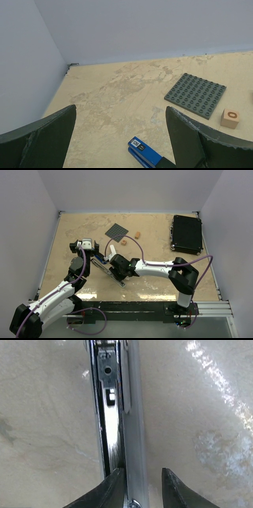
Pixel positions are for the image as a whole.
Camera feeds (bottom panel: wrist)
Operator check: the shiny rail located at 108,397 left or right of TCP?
left

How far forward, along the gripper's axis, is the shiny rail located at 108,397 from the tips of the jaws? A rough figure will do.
1 in

